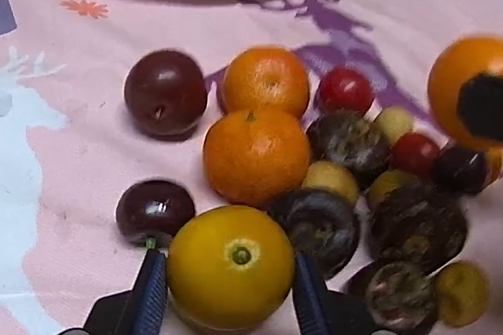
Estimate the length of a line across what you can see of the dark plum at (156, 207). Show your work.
True size ~ 2.8 cm
Endpoints: (125, 240), (178, 184)
Size in pixels = sqrt((178 - 125)**2 + (240 - 184)**2) = 77 px
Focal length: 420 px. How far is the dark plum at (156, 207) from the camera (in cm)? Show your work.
Distance from the camera = focal length * true size / size in pixels = 420 * 2.8 / 77 = 15.3 cm
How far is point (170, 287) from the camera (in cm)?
11.7
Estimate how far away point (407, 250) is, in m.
0.154
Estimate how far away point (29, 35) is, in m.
0.230
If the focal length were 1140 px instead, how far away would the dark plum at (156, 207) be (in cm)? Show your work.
Distance from the camera = focal length * true size / size in pixels = 1140 * 2.8 / 77 = 41.5 cm
